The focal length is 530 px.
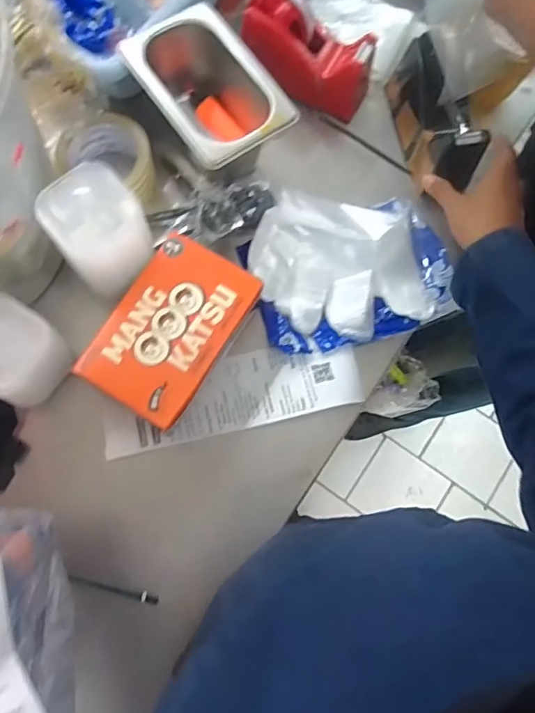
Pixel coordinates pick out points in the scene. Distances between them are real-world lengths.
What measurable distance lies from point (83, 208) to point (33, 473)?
269mm

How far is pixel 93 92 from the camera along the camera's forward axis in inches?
22.61

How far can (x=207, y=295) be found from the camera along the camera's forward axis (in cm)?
52.0

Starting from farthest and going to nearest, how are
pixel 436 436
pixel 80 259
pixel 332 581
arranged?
pixel 436 436, pixel 80 259, pixel 332 581

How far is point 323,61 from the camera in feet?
2.01

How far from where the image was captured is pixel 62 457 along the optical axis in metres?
0.54

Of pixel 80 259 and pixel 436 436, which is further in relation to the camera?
pixel 436 436

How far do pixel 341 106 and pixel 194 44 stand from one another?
0.18 meters

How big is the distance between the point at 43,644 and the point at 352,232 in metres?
0.47

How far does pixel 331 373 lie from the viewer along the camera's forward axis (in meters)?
0.56

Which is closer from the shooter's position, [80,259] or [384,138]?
[80,259]

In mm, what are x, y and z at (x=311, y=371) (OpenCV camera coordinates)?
(46, 16, 565)

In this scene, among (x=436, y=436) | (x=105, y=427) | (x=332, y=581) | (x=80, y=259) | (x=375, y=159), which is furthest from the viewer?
(x=436, y=436)

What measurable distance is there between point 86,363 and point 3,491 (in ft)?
0.53

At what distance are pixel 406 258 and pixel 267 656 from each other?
1.422ft

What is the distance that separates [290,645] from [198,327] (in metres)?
0.30

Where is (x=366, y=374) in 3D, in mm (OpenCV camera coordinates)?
(107, 19, 582)

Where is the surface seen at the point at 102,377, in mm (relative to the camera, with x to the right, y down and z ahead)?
(-155, 20, 496)

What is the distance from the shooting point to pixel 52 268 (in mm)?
566

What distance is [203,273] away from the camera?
525 mm

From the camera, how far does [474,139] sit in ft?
1.86

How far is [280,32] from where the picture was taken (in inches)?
23.31

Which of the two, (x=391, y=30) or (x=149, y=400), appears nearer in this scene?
(x=149, y=400)
